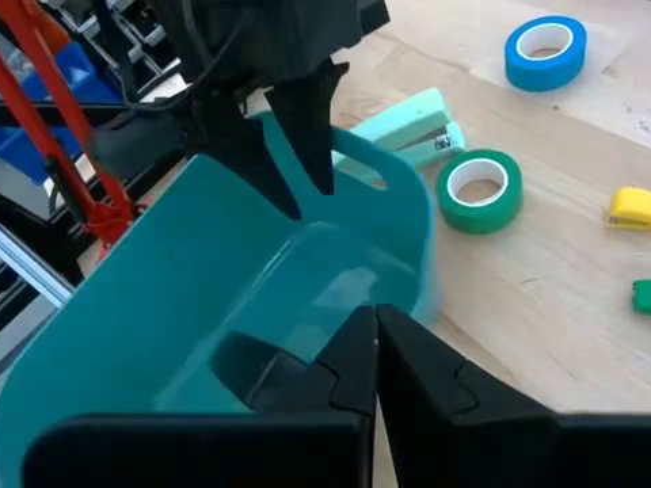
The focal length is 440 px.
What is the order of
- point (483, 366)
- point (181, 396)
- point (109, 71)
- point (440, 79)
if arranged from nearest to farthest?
point (483, 366) < point (181, 396) < point (440, 79) < point (109, 71)

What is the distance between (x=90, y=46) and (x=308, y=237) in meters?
2.017

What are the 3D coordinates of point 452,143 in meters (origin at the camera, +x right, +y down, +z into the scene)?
(0.105, -0.084, 0.364)

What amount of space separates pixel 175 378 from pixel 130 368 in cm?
4.1

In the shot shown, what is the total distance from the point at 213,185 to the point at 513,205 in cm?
21.6

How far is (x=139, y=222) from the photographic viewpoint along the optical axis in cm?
30.0

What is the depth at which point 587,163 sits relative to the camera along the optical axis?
0.320 metres

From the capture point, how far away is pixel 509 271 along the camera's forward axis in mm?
307

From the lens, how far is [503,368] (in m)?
0.279

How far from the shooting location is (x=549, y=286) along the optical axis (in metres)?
0.291

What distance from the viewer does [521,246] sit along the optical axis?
31.2cm

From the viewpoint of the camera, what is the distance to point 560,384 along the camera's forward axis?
26.2cm

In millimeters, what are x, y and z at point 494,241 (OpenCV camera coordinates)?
(124, -1, 321)

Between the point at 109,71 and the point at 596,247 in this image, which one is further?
the point at 109,71

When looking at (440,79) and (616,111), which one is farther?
(440,79)

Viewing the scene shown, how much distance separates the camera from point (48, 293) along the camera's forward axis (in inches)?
17.17

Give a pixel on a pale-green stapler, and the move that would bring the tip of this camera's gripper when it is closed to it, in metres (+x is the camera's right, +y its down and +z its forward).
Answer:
(403, 119), offset (0.049, -0.116, 0.234)

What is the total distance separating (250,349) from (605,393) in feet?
0.802
